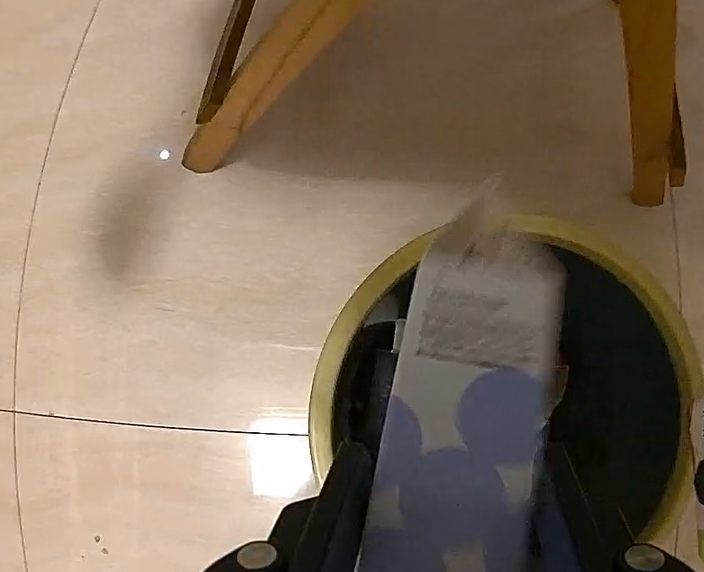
**What distance is pixel 24,328 from the camera at? Don't use digits.**
twenty-one inches

**which one closer to camera, pixel 372,485 or pixel 117,84?**
pixel 372,485

**Which is nearest the camera out of pixel 623,266 and pixel 525,99?**
pixel 623,266

**Would you say pixel 257,425 lies more than 29 inches from where the camera is? Return a boolean.**
false

**Report the depth value at pixel 207,324. Don't use digits.**
twenty-one inches

